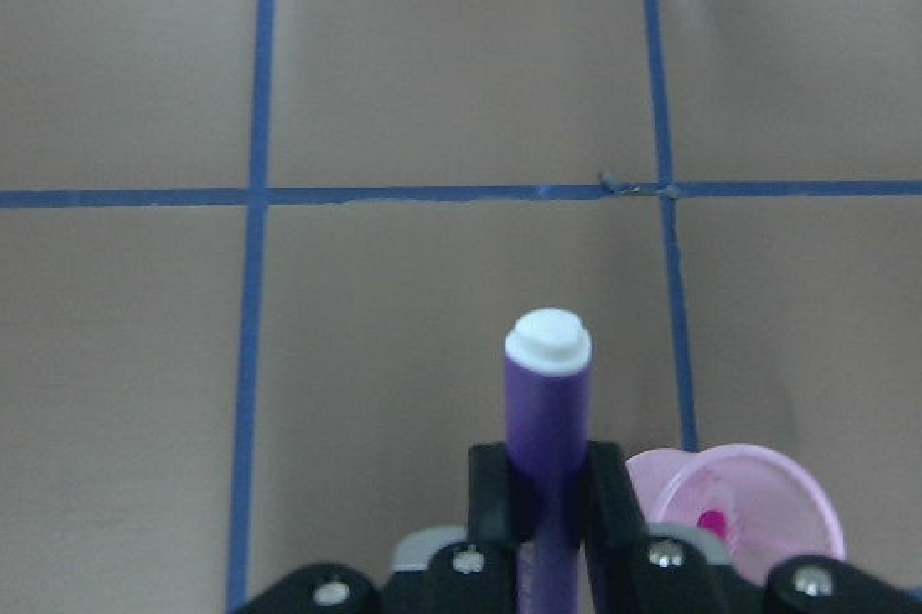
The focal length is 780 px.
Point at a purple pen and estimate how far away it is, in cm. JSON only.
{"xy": [549, 344], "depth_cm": 13.7}
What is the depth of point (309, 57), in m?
0.460
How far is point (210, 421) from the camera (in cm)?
40.7
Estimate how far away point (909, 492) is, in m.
0.450
